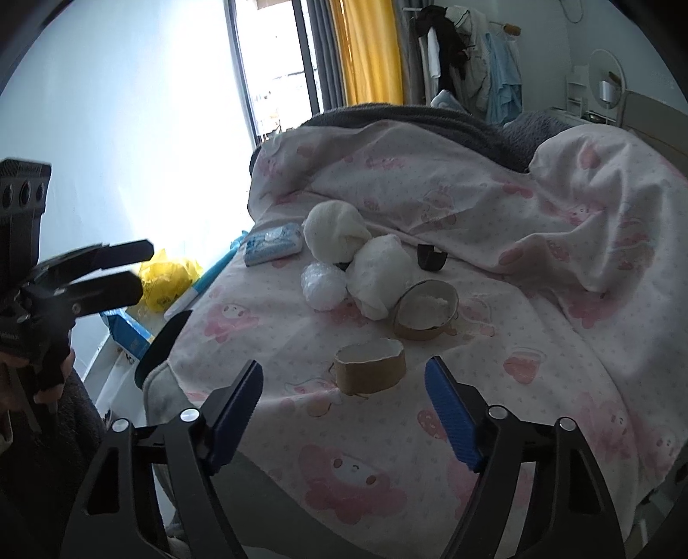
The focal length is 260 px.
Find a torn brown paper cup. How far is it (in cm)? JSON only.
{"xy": [370, 364], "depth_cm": 14.1}
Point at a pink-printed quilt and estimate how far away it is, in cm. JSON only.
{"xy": [538, 301], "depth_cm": 21.3}
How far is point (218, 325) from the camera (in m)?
0.238
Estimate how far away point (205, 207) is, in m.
1.509
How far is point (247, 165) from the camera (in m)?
2.052
